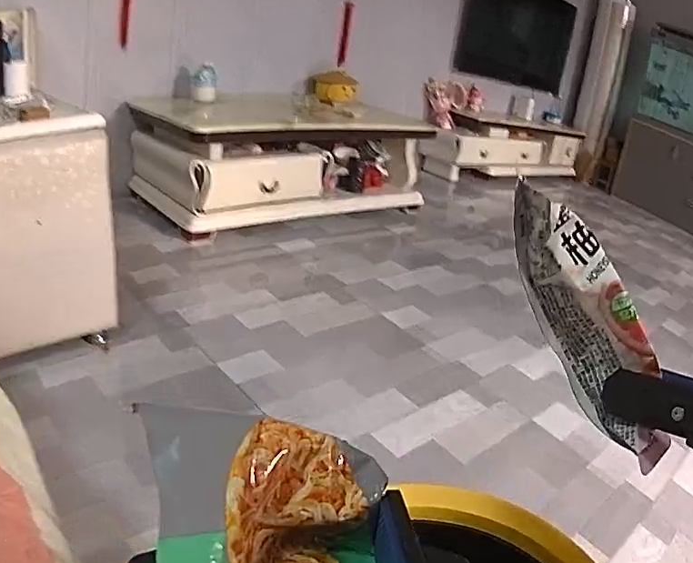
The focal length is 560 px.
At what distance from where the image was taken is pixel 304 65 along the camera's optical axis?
283.0cm

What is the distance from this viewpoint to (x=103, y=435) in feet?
3.56

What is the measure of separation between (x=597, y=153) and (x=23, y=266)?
4.80 metres

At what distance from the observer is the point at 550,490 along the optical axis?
115.6cm

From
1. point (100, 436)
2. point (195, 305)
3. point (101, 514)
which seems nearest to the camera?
point (101, 514)

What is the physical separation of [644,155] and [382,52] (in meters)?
2.61

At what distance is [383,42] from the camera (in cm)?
311.0

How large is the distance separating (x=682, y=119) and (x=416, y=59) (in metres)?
2.65

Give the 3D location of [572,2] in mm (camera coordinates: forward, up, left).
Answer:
(4221, 2519, -2004)

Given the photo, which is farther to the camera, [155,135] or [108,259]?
[155,135]

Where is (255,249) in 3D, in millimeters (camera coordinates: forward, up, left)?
(2086, 123, 340)

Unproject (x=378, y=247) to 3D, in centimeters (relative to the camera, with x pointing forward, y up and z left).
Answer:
(230.0, 14.0, -13.3)

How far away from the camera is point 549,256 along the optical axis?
19.6 cm

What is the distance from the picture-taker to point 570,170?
182.04 inches

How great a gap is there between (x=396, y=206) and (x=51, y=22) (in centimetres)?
179.9

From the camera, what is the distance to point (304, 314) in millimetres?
1697

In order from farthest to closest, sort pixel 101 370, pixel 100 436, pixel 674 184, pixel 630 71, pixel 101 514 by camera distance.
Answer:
pixel 630 71 → pixel 674 184 → pixel 101 370 → pixel 100 436 → pixel 101 514

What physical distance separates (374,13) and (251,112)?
125.2 centimetres

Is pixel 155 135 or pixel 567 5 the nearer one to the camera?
pixel 155 135

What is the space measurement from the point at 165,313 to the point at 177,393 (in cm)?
38.4

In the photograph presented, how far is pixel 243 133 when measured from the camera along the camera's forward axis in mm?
2012

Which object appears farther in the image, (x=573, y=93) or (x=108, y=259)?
(x=573, y=93)

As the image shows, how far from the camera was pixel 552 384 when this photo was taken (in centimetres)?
157.3
